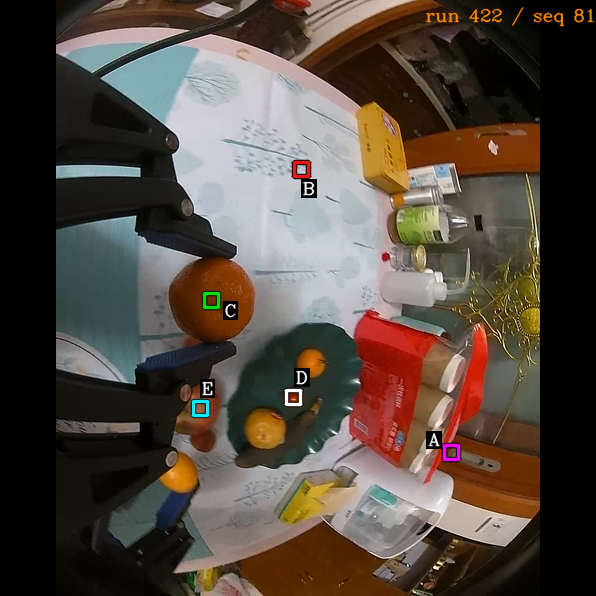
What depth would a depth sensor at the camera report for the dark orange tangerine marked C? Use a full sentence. The camera is separated from the dark orange tangerine marked C by 0.103 metres.
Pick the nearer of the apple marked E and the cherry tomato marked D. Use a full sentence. Between the apple marked E and the cherry tomato marked D, the one that comes first in depth is the apple.
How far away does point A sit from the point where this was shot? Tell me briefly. Measured from the camera, point A is 0.361 metres away.
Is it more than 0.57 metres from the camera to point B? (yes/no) no
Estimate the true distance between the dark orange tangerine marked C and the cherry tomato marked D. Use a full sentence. The distance from the dark orange tangerine marked C to the cherry tomato marked D is 0.232 metres.
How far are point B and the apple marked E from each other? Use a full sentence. The direct distance between point B and the apple marked E works out to 0.320 metres.
